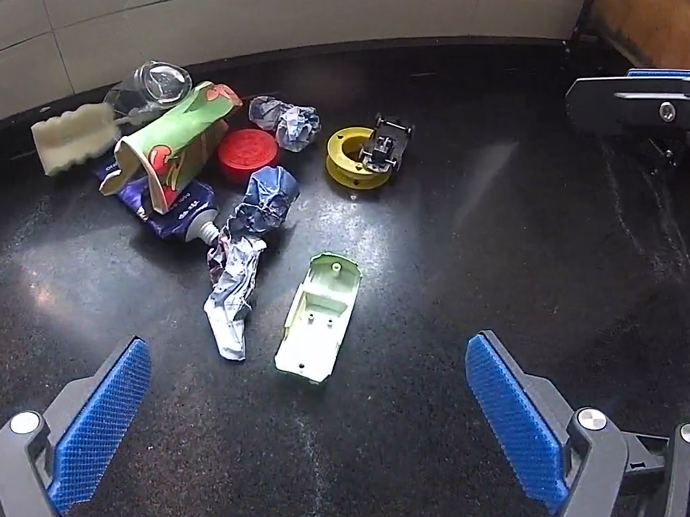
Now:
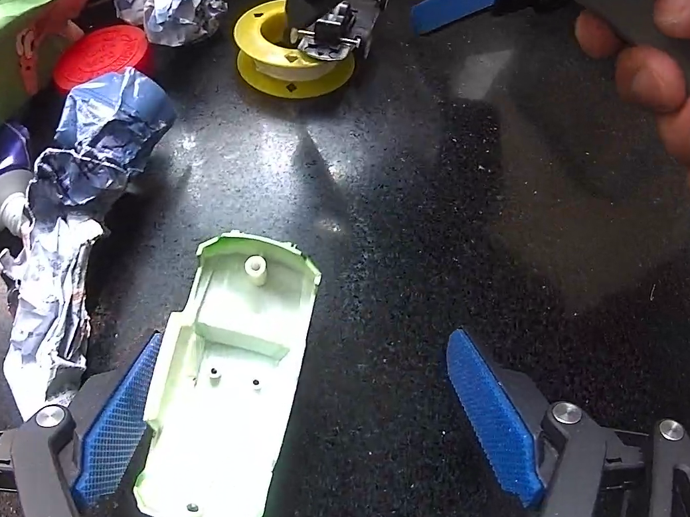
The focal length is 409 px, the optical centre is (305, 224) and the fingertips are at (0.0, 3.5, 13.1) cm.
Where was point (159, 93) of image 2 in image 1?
[294, 182]
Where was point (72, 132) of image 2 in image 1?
[255, 197]
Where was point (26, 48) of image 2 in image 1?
[204, 136]
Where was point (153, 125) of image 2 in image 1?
[291, 198]
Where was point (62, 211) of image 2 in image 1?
[246, 234]
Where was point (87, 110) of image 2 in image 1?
[263, 187]
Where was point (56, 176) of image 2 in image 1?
[246, 217]
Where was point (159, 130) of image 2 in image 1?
[293, 200]
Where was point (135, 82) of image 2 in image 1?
[284, 175]
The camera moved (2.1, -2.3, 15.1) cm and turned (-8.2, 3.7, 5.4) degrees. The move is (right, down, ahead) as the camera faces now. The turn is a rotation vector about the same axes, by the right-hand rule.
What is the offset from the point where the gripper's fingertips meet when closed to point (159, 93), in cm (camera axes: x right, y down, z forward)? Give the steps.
Same point in image 1: (294, 182)
Lens distortion: too large to triangulate
Estimated depth ≈ 13.4 cm
Right of the camera ≈ -5.2 cm
Down from the camera ≈ -4.6 cm
Offset = (right, down, depth) - fingertips = (-5.2, -4.6, 13.4) - (0.0, 3.5, 13.1) = (-5.2, -8.1, 0.3) cm
Is that point where the fingertips would close? no
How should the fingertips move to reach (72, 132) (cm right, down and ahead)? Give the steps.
Same point in image 1: (255, 197)
Lens distortion: too large to triangulate
Estimated depth ≈ 11.5 cm
Right of the camera ≈ -7.6 cm
Down from the camera ≈ -3.0 cm
Offset = (right, down, depth) - fingertips = (-7.6, -3.0, 11.5) - (0.0, 3.5, 13.1) = (-7.6, -6.5, -1.6) cm
Is that point where the fingertips would close? no
